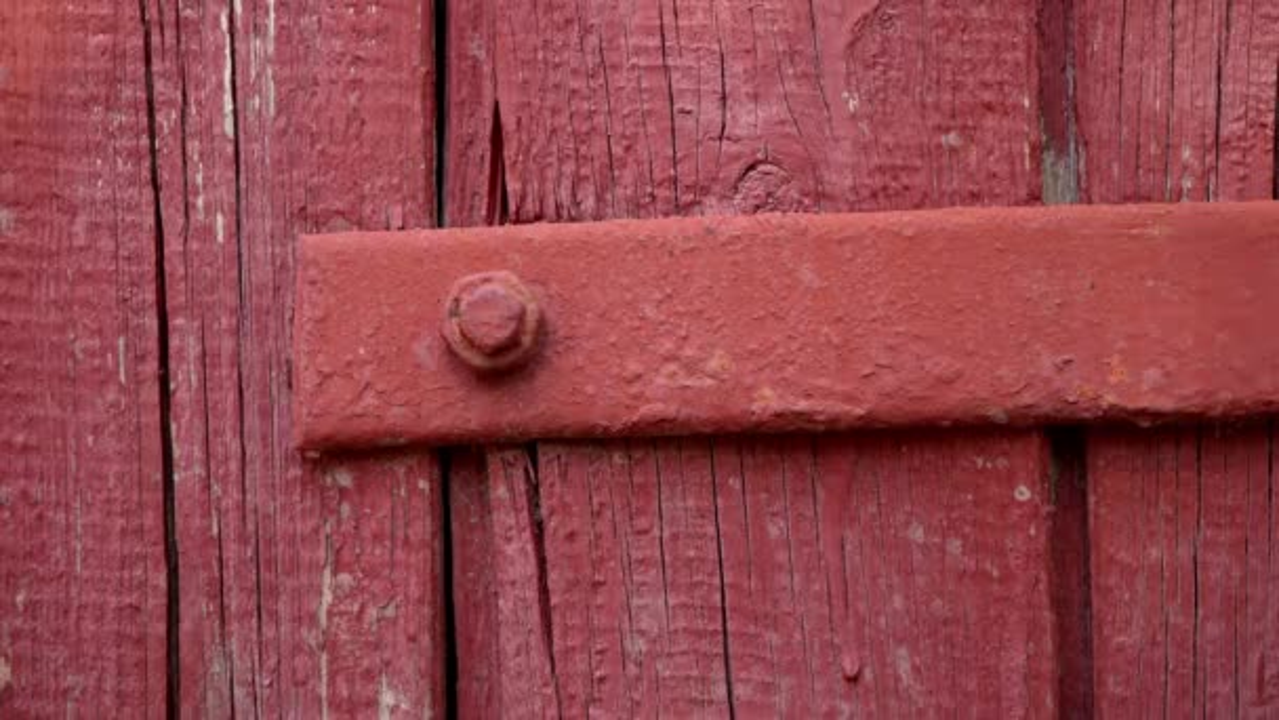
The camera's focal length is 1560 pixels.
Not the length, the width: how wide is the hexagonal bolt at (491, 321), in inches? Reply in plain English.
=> To fit around the hexagonal bolt at (491, 321), the fingers should spread 0.9 inches.
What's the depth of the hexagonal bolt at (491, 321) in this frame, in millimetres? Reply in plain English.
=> The hexagonal bolt at (491, 321) appears at a camera distance of 359 millimetres.
